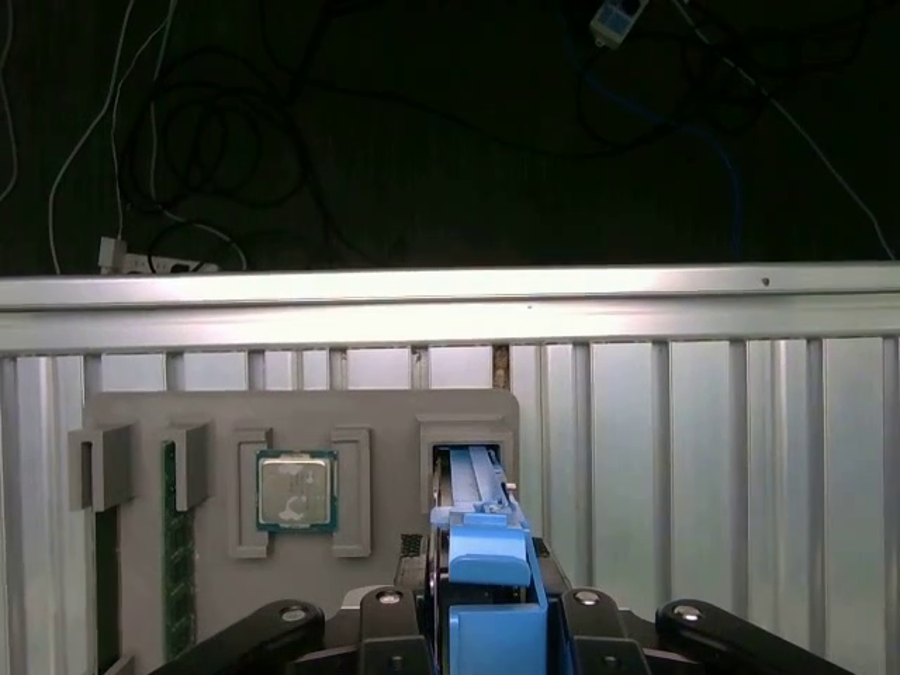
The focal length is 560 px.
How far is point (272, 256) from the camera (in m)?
1.089
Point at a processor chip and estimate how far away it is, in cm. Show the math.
Position in the image: (296, 481)
Edge pixels: (296, 452), (296, 530)
Apparent span = 530 − 452 = 78 px
Physical span ≈ 3.6 cm
Distance from the camera = focal length × physical span ÷ apparent span = 560 × 3.6 ÷ 78 = 25.8 cm
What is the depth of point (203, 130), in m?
1.087
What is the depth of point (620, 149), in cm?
110.1
